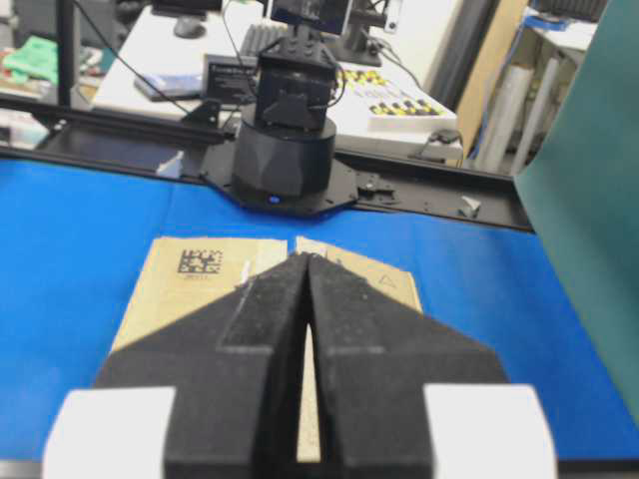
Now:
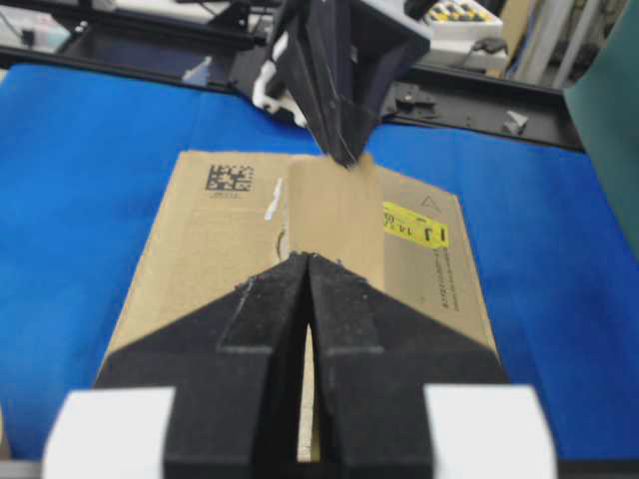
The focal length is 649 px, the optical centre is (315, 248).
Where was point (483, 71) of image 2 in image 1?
[442, 160]
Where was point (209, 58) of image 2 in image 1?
[181, 152]
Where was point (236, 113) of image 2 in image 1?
[206, 203]
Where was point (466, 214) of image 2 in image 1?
[425, 292]
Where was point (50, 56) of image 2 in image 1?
[26, 152]
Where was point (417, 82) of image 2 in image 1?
[377, 171]
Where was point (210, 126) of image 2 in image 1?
[182, 215]
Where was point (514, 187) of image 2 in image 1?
[470, 266]
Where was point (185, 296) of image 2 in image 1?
hidden
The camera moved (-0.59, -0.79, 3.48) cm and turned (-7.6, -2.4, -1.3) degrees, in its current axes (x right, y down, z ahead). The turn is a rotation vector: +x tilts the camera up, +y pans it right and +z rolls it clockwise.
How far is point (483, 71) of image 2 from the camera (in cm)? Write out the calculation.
Match in image 1: (442, 160)
Lens distortion: small
Corrected for the turn = (442, 160) rotated by (7.6, 2.4, 1.3) degrees = (477, 72)
Disparity in x = 477 - 483 = -6 px, too small to triangulate
Estimated depth: about 117.5 cm
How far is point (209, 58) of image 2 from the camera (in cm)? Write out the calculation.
Match in image 1: (181, 152)
Lens distortion: small
Corrected for the turn = (181, 152) rotated by (7.6, 2.4, 1.3) degrees = (209, 60)
Disparity in y = 60 - 58 = 2 px, too small to triangulate
Estimated depth: about 86.3 cm
